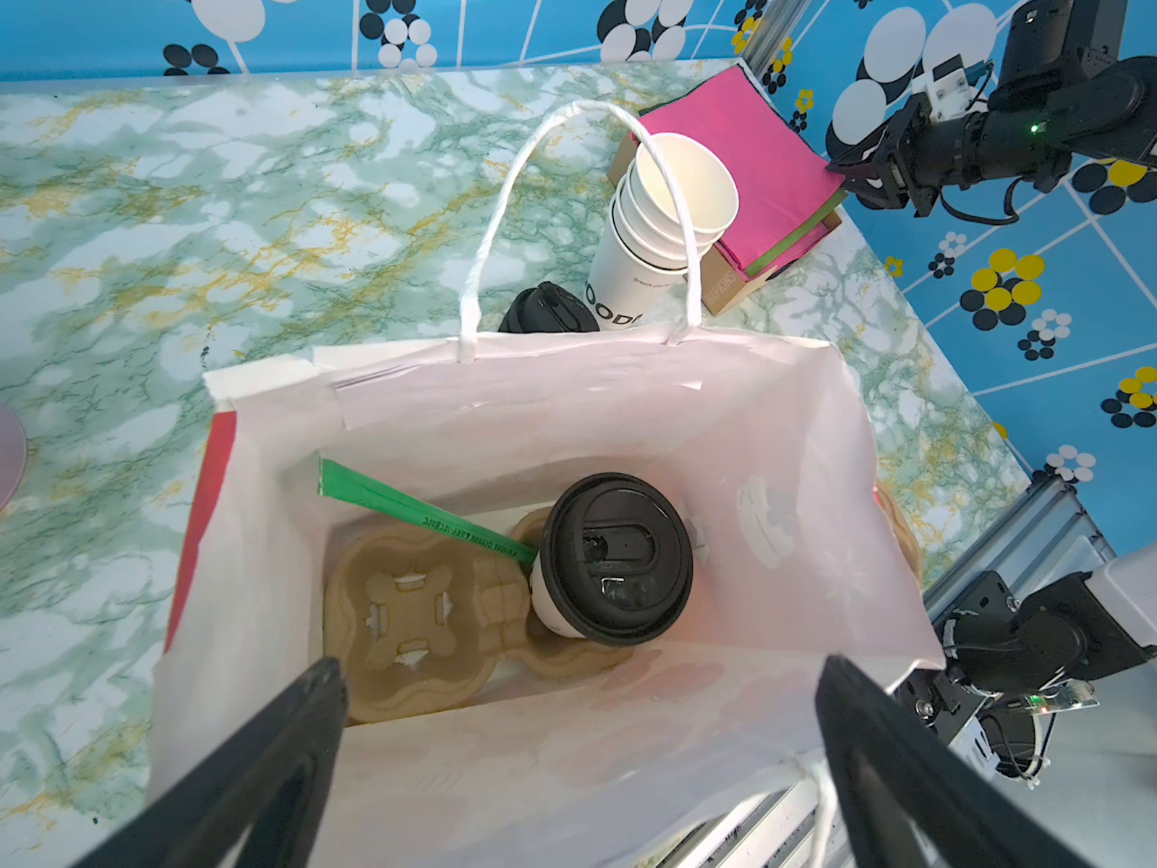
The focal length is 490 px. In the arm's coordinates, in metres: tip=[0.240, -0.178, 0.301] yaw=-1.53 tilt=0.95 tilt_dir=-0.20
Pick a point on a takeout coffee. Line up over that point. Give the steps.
Takeout coffee: at (615, 561)
Going straight down, the gripper lands at: (446, 662)
Gap right in the image: about 0.071 m
Gap up in the image: about 0.045 m
Image right, in the arm's axes = (cos(yaw), sin(yaw)) = (cos(-1.53), sin(-1.53)) = (0.041, -0.999)
Image up, in the arm's axes = (-sin(yaw), cos(yaw)) = (0.999, 0.041)
Move = gap right * image right + gap up * image up = 0.071 * (0.041, -0.999) + 0.045 * (0.999, 0.041) = (0.048, -0.069) m
Goal = tip + move = (0.240, -0.178) + (0.048, -0.069) = (0.288, -0.247) m
Distance to move = sqrt(0.048^2 + (-0.069)^2) = 0.084 m
Already lined up (within 0.02 m)? 0.084 >= 0.02, so no
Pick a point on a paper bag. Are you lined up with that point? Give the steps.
Paper bag: at (532, 422)
Going straight down, the gripper lands at: (446, 662)
Gap right in the image: about 0.013 m
Gap up in the image: about 0.094 m
Image right, in the arm's axes = (cos(yaw), sin(yaw)) = (cos(-1.53), sin(-1.53)) = (0.041, -0.999)
Image up, in the arm's axes = (-sin(yaw), cos(yaw)) = (0.999, 0.041)
Move = gap right * image right + gap up * image up = 0.013 * (0.041, -0.999) + 0.094 * (0.999, 0.041) = (0.094, -0.009) m
Goal = tip + move = (0.240, -0.178) + (0.094, -0.009) = (0.334, -0.187) m
Distance to move = sqrt(0.094^2 + (-0.009)^2) = 0.094 m
Lined up (within 0.02 m)? 0.094 >= 0.02, so no
